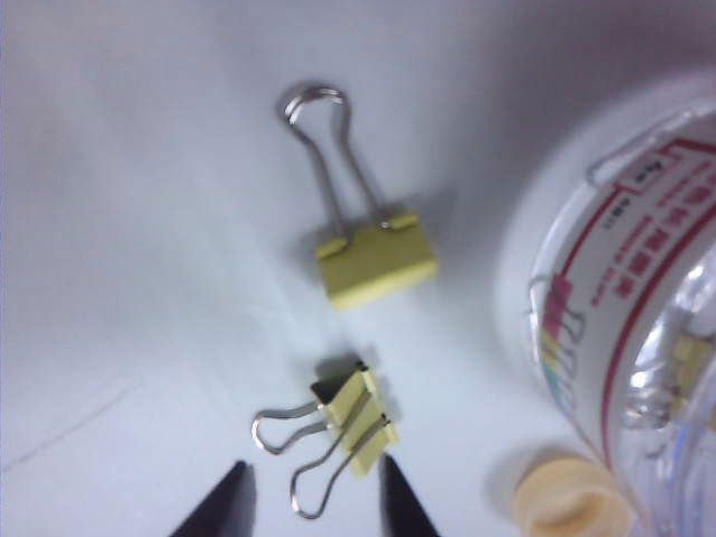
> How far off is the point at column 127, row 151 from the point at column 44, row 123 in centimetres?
1.7
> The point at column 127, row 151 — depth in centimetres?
11.1
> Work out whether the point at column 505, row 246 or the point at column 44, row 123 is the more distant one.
point at column 505, row 246
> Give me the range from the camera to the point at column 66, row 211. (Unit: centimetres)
11.4
